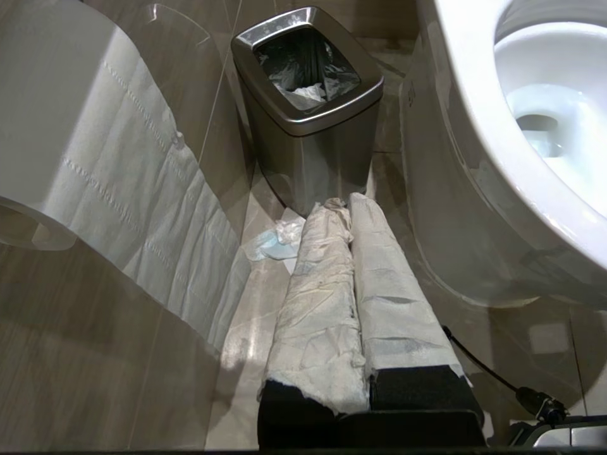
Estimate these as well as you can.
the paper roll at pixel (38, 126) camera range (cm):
16.0
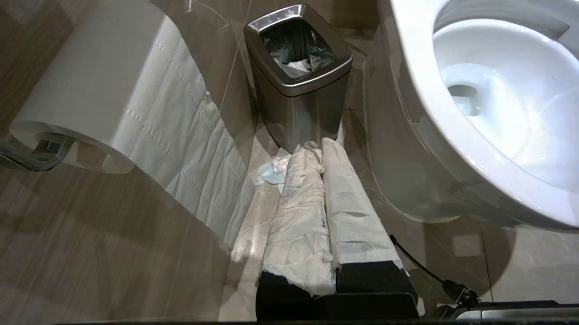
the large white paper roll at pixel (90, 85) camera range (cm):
15.5
